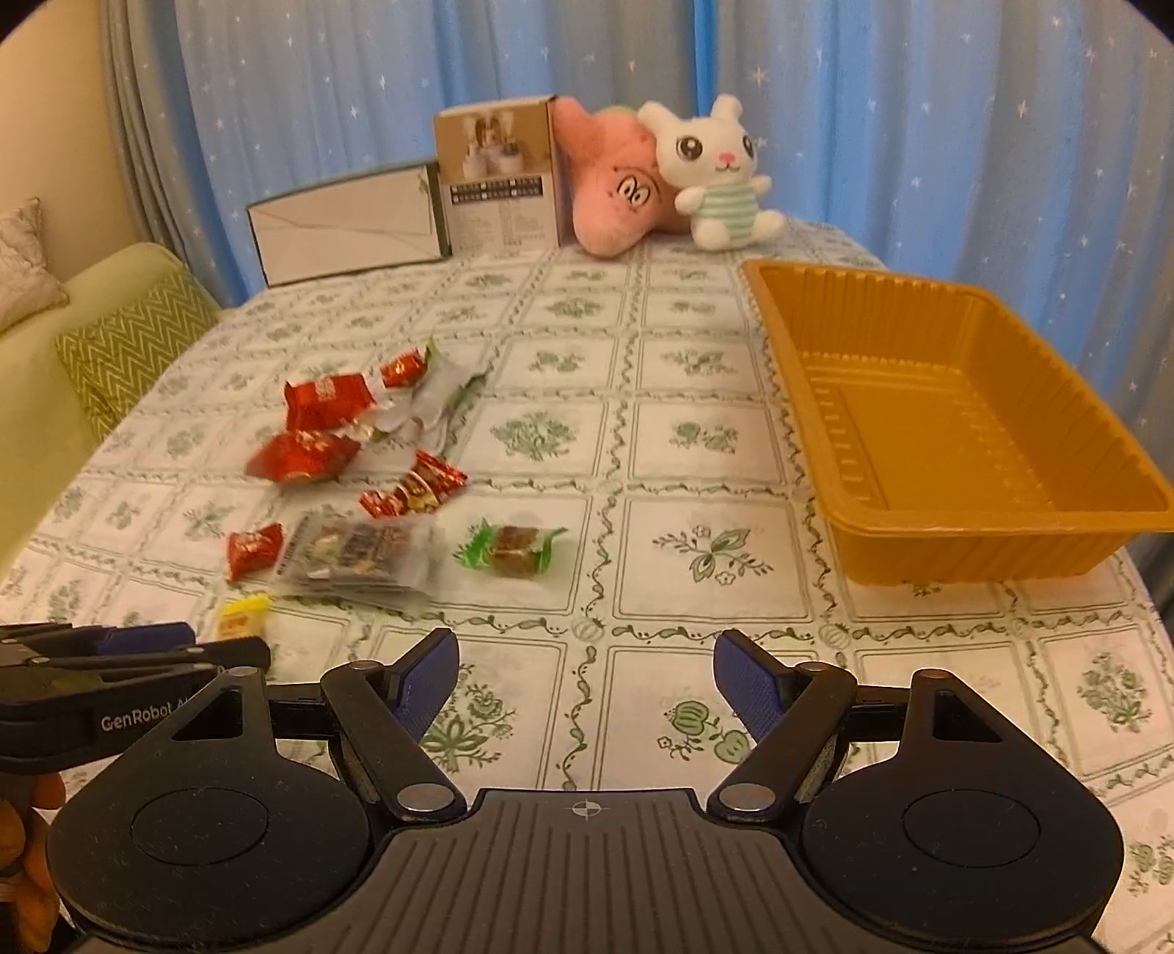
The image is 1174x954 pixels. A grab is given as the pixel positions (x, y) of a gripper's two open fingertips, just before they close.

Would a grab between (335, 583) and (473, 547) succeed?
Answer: No

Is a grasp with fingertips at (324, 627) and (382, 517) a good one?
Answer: Yes

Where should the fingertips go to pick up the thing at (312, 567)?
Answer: [[390, 627], [462, 519]]

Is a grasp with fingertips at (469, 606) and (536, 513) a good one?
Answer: Yes

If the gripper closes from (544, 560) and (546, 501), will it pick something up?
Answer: No

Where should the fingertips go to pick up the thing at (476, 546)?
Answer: [[508, 592], [525, 517]]

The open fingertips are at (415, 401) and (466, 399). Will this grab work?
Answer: Yes

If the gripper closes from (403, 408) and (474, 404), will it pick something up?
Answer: Yes

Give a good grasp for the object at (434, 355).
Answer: [[401, 392], [485, 396]]

